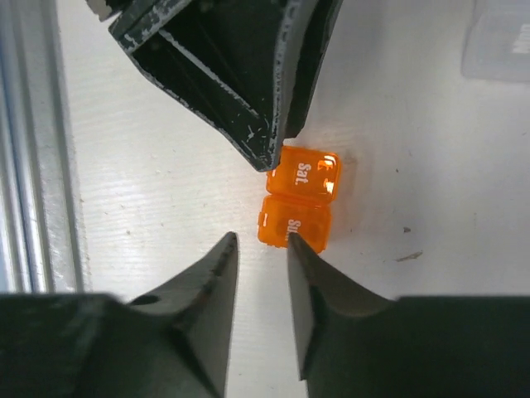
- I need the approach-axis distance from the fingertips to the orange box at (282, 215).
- 29 mm
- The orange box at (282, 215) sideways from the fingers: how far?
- 11 mm right
